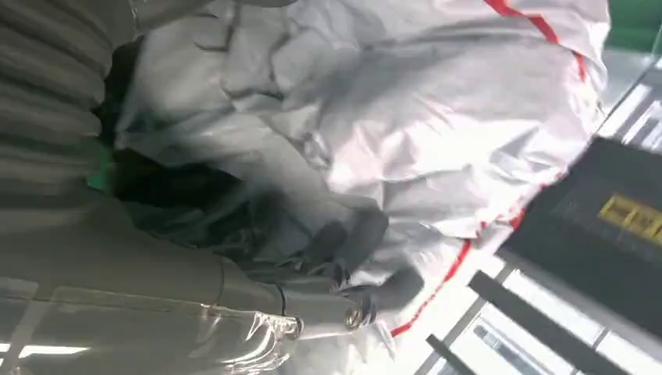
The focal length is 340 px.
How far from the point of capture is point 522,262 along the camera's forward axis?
28.4cm
